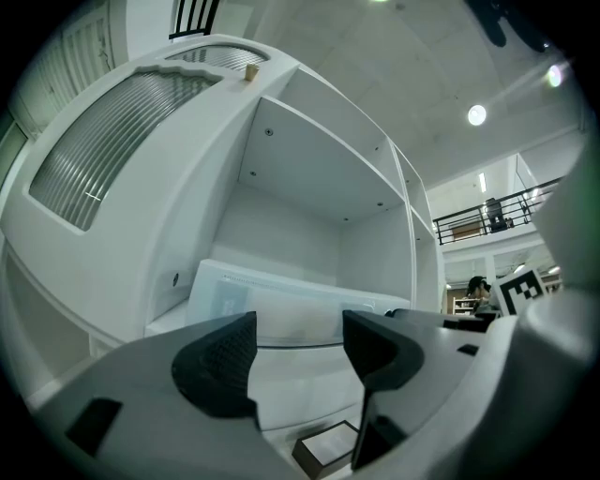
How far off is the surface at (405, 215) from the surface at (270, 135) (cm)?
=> 35.6
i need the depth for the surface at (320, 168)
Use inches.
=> 11.2
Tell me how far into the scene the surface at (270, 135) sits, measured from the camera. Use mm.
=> 225
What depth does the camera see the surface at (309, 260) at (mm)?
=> 425
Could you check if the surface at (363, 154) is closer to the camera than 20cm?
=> no
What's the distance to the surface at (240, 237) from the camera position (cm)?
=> 34.2
